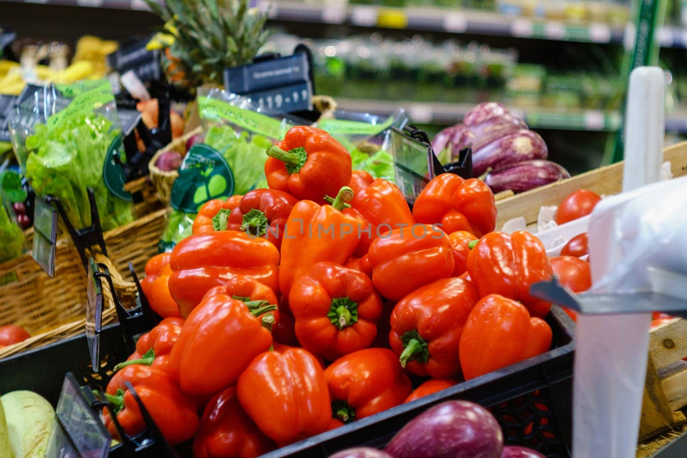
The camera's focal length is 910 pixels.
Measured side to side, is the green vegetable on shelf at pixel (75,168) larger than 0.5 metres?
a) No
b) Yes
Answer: a)
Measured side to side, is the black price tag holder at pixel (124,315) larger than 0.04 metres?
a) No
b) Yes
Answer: b)
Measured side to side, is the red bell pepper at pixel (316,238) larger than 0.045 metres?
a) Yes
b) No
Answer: a)
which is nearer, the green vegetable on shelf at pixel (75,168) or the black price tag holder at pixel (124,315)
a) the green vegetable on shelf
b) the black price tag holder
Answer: b)
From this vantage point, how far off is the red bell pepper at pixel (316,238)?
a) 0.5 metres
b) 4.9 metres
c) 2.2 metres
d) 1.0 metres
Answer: d)
